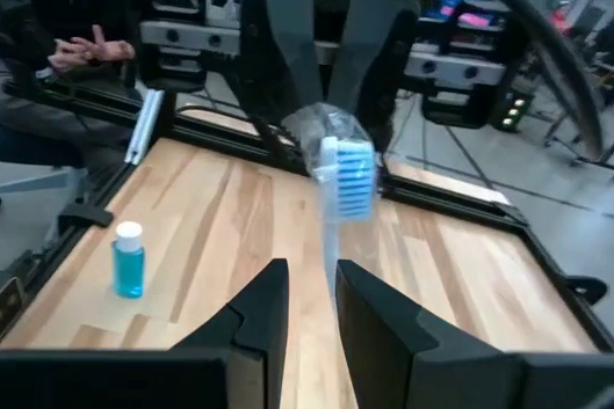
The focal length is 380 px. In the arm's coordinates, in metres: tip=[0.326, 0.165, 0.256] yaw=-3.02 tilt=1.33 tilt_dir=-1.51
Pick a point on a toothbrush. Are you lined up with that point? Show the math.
Toothbrush: pixel (346, 174)
Going straight down, the gripper lands: below the image
Error right in the image ≈ 0.006 m
Error up in the image ≈ 0.022 m
Image right, in the arm's axes = (cos(yaw), sin(yaw)) = (cos(-3.02), sin(-3.02)) = (-0.993, -0.121)
Image up, in the arm's axes = (-sin(yaw), cos(yaw)) = (0.121, -0.993)
Move = error right * image right + error up * image up = 0.006 * (-0.993, -0.121) + 0.022 * (0.121, -0.993) = (-0.003, -0.023) m
Target = tip + move = (0.326, 0.165) + (-0.003, -0.023) = (0.323, 0.142) m
Distance to move = sqrt((-0.003)^2 + (-0.023)^2) = 0.023 m
Lined up (within 0.02 m)? 0.023 >= 0.02, so no
